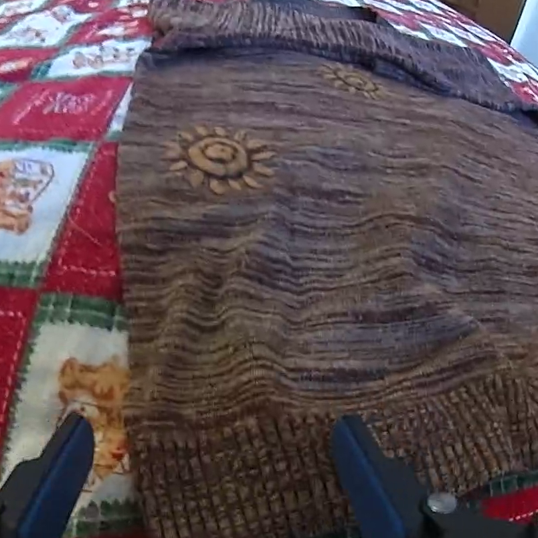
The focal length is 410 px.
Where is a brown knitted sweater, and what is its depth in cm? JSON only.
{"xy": [350, 224], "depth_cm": 17.6}
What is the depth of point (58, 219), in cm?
16.7
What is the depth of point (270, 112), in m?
0.219
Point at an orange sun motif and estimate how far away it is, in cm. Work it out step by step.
Location: (227, 160)
Endpoints: (164, 156), (266, 164)
Size in the image = √((266 − 164)² + (164 − 156)²) = 102 px
Real size ≈ 5.0 cm
Distance from the camera = focal length × real size ÷ size in the image = 410 × 5.0 ÷ 102 = 20.1 cm
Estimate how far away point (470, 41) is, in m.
0.506
